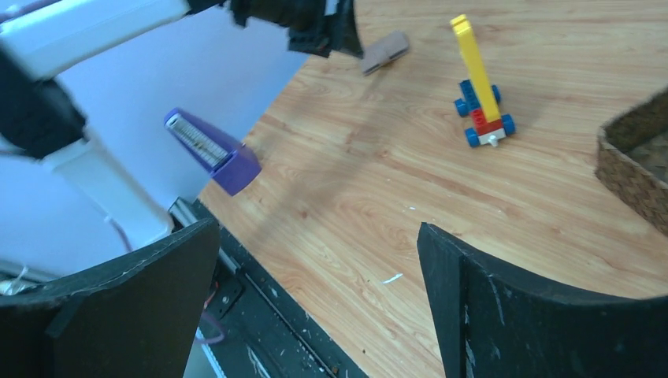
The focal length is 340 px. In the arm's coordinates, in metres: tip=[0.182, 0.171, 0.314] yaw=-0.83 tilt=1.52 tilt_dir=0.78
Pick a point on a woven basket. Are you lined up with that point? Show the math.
Woven basket: pixel (632, 169)
Where the gripper would land if it went straight down: (471, 348)
Gap right in the image ≈ 0.185 m
Gap up in the image ≈ 0.121 m
Image right, in the arm's axes = (cos(yaw), sin(yaw)) = (cos(-0.83), sin(-0.83)) = (0.675, -0.738)
Image up, in the arm's axes = (-sin(yaw), cos(yaw)) = (0.738, 0.675)
Move = gap right × image right + gap up × image up = 0.185 × (0.675, -0.738) + 0.121 × (0.738, 0.675) = (0.214, -0.055) m
Goal = tip + move = (0.182, 0.171) + (0.214, -0.055) = (0.396, 0.116) m
Distance to move = √(0.214² + (-0.055)²) = 0.221 m
Lined up (within 0.02 m)? 0.221 ≥ 0.02, so no
